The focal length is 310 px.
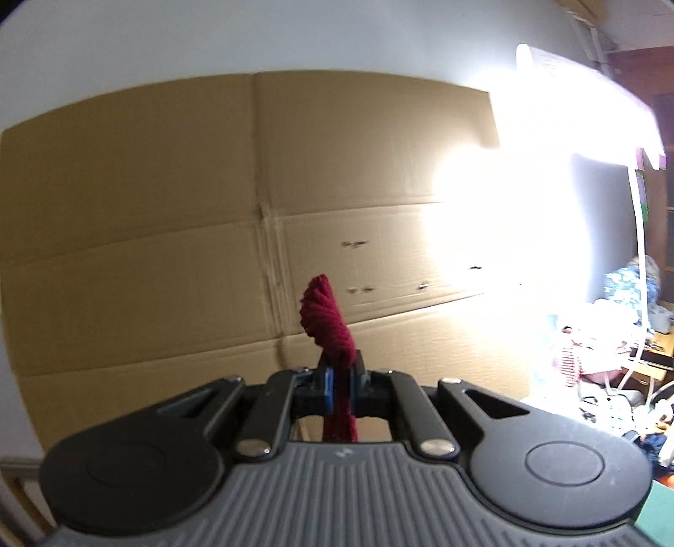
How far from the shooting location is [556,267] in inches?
31.33

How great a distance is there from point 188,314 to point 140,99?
0.34 metres

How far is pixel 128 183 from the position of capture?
34.9 cm

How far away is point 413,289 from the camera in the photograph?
0.49 meters

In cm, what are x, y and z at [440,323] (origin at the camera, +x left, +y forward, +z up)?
(-15.6, 50.5, -7.3)

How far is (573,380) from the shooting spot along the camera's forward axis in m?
0.69

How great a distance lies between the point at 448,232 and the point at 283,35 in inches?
17.69

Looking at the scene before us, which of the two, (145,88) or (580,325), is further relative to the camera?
(580,325)

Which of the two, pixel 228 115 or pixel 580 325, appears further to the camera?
pixel 580 325

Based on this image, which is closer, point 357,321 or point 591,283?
point 357,321

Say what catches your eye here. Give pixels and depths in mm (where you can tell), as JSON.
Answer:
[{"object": "cardboard", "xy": [147, 210], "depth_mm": 363}, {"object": "red knit sleeve", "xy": [326, 319]}]

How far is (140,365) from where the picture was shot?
0.36 metres

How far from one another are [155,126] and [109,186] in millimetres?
111

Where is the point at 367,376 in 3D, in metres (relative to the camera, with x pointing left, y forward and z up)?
(-0.007, 0.102, -0.032)

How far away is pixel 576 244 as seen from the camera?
2.739 ft

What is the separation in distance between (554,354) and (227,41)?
106.4cm

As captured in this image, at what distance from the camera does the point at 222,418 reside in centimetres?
6.9

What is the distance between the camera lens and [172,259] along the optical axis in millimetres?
380
